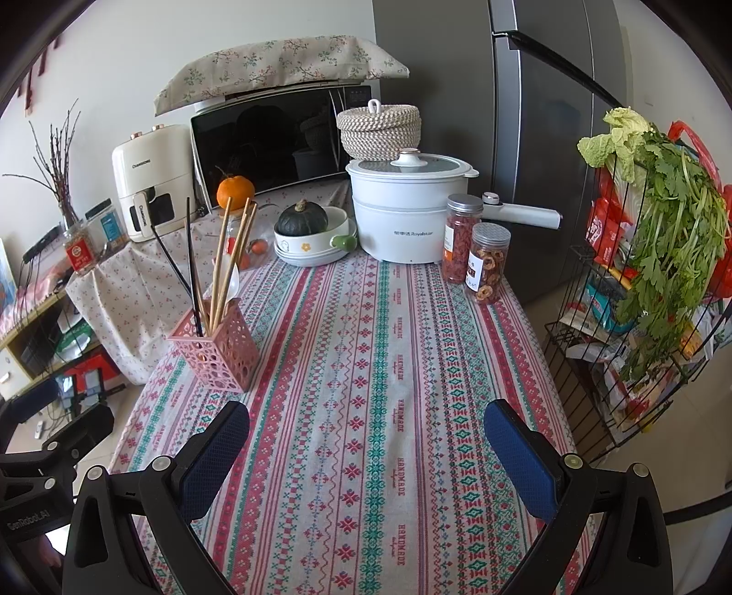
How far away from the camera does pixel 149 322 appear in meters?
0.625

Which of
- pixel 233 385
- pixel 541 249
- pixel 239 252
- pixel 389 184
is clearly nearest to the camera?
pixel 239 252

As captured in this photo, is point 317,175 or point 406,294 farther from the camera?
point 317,175

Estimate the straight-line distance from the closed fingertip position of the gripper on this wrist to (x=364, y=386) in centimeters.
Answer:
20.3

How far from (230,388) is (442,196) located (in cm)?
41.7

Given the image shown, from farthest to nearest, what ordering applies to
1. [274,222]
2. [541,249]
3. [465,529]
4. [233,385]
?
[541,249]
[274,222]
[233,385]
[465,529]

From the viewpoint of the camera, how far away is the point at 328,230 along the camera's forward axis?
51.9cm

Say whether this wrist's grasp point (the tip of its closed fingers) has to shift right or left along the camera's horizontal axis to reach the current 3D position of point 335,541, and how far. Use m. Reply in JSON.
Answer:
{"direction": "left", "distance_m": 0.030}

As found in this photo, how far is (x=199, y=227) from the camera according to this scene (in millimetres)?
603

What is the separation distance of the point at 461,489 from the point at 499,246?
0.306 metres

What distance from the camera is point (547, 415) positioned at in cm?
26.0

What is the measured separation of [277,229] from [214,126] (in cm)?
30.4

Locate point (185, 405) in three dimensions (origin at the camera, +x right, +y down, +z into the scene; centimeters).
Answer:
(-24.6, 11.3, 31.2)

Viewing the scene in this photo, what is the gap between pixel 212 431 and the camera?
8.0 cm

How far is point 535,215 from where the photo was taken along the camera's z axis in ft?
1.492

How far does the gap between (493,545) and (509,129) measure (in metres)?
0.688

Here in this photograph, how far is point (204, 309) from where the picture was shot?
31.7 centimetres

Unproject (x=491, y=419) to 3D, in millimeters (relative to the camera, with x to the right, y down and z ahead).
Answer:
(49, 39, 100)

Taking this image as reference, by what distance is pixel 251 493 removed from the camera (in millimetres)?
230

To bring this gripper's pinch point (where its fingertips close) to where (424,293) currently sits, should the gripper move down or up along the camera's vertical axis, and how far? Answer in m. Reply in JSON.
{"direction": "up", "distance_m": 0.082}

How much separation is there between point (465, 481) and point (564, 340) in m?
0.391

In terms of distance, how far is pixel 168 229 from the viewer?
1.866ft

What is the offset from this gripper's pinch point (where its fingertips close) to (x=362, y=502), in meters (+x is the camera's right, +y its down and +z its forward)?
(-0.006, 0.131, 0.095)

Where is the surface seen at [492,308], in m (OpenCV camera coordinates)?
(0.195, -0.021, 0.413)

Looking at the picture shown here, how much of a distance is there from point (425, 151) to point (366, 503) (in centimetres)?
85.4

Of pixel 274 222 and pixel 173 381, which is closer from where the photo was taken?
pixel 173 381

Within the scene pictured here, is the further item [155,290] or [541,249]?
[541,249]
